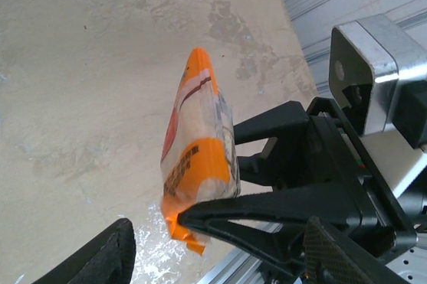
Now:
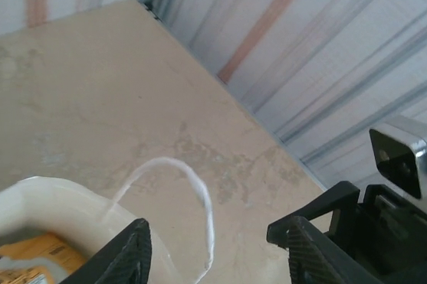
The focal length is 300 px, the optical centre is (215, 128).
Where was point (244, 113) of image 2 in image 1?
[285, 12]
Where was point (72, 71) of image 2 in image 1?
out of view
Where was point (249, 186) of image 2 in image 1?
[267, 77]
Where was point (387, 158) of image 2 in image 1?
on the gripper
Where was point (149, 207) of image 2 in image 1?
[172, 43]
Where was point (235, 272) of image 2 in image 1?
hidden
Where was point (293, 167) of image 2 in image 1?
[310, 83]
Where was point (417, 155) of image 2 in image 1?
moved
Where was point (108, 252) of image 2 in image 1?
on the gripper
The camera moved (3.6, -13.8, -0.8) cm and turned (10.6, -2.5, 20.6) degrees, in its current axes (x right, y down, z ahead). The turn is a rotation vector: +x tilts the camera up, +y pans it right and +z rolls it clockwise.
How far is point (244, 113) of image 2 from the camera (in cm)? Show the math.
Same point in image 1: (285, 12)
Lens distortion: small
With the camera's turn undone = (285, 12) rotated by (-10.6, 2.5, -20.6) degrees = (261, 52)
Shift in y = 52 − 113 = -61 px
Pixels from centre = 52 − 128 = -76 px
Depth = (focal length × move down − pixels from centre × move ahead) / shift = (300 × (-13.8) − (-76) × (-0.8)) / (-61) = (-4140 − 60.8) / (-61) = -4200.8 / (-61) = 68.9 cm
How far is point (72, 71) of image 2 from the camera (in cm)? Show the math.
Same point in image 1: out of view, so can't triangulate
Depth ≈ 52.7 cm
